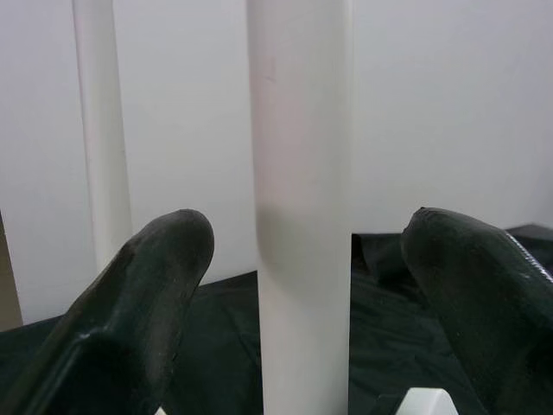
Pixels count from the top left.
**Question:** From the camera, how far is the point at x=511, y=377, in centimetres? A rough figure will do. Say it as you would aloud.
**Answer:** six centimetres

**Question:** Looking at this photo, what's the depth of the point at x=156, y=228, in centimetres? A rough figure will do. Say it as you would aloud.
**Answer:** eight centimetres

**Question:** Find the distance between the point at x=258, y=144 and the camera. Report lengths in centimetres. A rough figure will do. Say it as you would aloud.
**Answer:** eleven centimetres

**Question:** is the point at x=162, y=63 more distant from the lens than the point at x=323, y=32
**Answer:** yes

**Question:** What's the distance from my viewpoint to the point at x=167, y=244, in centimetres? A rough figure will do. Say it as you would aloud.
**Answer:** eight centimetres

